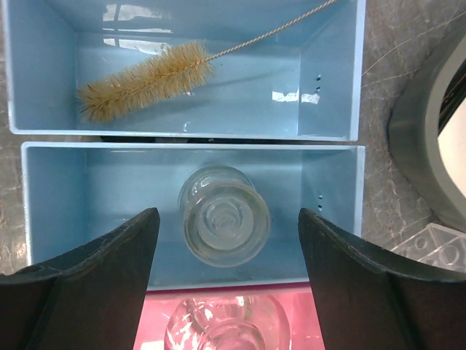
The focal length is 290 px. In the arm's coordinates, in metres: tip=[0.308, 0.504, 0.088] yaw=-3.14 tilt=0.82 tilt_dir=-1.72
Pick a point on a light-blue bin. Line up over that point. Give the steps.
Light-blue bin: at (84, 187)
Where the gripper would land: (227, 215)
Error right in the picture ~ -0.091 m
Error up in the picture ~ 0.010 m
Picture right, in the arm's axes = (cos(yaw), sin(yaw)) = (cos(-3.14), sin(-3.14)) = (-1.000, -0.002)
Picture up, in the arm's axes = (-sin(yaw), cos(yaw)) = (0.002, -1.000)
Move = error right * picture right + error up * picture up = -0.091 * (-1.000, -0.002) + 0.010 * (0.002, -1.000) = (0.091, -0.010) m
Target = tip + move = (0.308, 0.504) + (0.091, -0.010) = (0.399, 0.494) m
Length of the move = sqrt(0.091**2 + (-0.010)**2) = 0.092 m
Lined up before the move (within 0.02 m)? 0.092 >= 0.02, so no
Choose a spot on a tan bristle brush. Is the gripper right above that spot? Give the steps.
Tan bristle brush: at (182, 68)
Where the gripper would land: (227, 215)
Error right in the picture ~ -0.023 m
Error up in the picture ~ 0.081 m
Picture right, in the arm's axes = (cos(yaw), sin(yaw)) = (cos(-3.14), sin(-3.14)) = (-1.000, -0.002)
Picture up, in the arm's axes = (-sin(yaw), cos(yaw)) = (0.002, -1.000)
Move = error right * picture right + error up * picture up = -0.023 * (-1.000, -0.002) + 0.081 * (0.002, -1.000) = (0.023, -0.081) m
Target = tip + move = (0.308, 0.504) + (0.023, -0.081) = (0.331, 0.423) m
Length of the move = sqrt(0.023**2 + (-0.081)**2) = 0.084 m
Lined up (within 0.02 m)? 0.084 >= 0.02, so no
